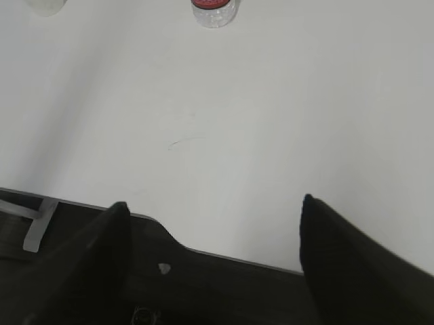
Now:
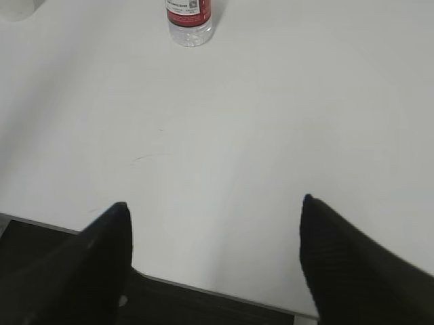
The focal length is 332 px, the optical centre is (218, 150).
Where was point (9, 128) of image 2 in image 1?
[53, 118]
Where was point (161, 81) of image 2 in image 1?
[187, 65]
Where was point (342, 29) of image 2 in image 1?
out of view
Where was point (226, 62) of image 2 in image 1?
[251, 42]
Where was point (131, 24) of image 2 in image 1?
[156, 8]
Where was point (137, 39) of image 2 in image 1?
[163, 23]
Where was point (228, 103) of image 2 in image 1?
[254, 84]
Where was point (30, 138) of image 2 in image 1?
[73, 127]
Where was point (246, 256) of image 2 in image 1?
[275, 231]
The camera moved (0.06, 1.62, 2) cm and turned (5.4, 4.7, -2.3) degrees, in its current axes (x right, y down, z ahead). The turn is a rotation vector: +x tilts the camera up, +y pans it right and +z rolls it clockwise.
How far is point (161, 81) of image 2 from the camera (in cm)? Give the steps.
Same point in image 1: (187, 65)
Lens distortion: small
Without the rotation = (187, 65) rotated by (-5.4, -4.7, 2.3) degrees = (163, 95)
Shift in y = 95 - 81 = 14 px
Pixels from centre = 95 - 150 = -55 px
Depth = (focal length * move down - pixels from centre * move ahead) / shift = (332 * 1.62 - (-55) * 2) / 14 = (537.84 - (-110)) / 14 = 647.84 / 14 = 46.3 cm
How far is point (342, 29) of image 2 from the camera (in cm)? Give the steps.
Same point in image 1: out of view, so can't triangulate
Depth ≈ 51.0 cm
